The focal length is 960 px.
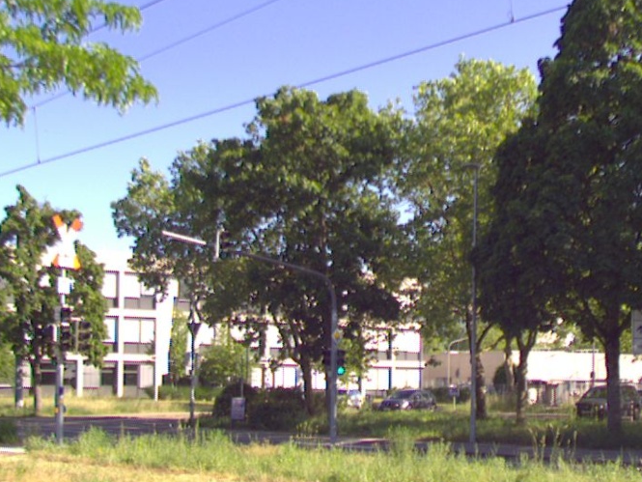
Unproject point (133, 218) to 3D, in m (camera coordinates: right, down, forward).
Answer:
(-7.54, -0.82, 39.83)

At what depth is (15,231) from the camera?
52147mm

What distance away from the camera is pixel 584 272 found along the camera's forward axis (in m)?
26.0

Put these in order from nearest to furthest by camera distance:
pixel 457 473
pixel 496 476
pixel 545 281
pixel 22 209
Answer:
pixel 496 476 → pixel 457 473 → pixel 545 281 → pixel 22 209

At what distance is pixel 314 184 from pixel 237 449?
1581cm

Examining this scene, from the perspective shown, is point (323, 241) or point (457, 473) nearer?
point (457, 473)

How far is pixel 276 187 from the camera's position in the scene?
122 ft

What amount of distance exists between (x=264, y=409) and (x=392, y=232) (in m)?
9.42

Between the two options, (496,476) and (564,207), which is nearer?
(496,476)

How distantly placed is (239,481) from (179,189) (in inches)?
1352

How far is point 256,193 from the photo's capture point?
128 feet

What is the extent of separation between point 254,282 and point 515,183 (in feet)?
40.9

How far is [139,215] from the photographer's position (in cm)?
4004

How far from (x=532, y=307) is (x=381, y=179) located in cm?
1761

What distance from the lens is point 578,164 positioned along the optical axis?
1061 inches

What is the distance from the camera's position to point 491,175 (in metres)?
32.4

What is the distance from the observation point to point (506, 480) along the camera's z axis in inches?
495

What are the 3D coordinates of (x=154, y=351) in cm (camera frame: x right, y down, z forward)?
(-1242, 811, 7282)

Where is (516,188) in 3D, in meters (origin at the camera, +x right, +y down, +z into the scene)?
(5.86, -1.50, 28.94)

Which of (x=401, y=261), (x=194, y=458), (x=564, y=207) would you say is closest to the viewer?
(x=194, y=458)

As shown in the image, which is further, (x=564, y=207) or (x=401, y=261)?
(x=401, y=261)

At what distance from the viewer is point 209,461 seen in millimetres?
16484

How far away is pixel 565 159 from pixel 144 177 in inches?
744
